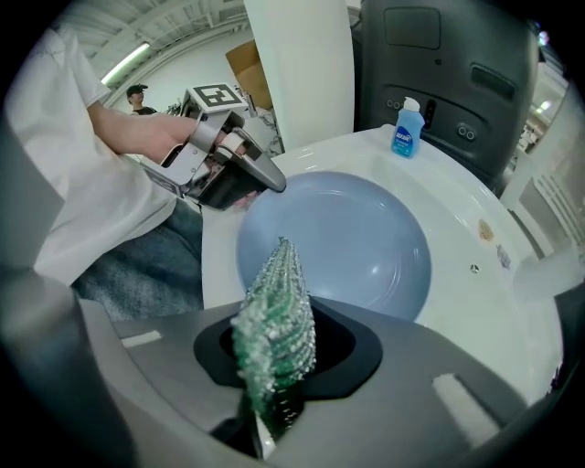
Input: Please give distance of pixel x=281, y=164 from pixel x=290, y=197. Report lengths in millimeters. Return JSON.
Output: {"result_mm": 85}
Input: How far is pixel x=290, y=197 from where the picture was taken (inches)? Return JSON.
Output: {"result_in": 8.2}
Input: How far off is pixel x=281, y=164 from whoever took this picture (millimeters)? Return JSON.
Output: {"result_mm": 247}
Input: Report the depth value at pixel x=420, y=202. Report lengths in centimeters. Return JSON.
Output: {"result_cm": 19.3}
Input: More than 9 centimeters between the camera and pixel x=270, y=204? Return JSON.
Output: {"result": true}
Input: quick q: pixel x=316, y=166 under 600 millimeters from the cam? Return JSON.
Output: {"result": true}
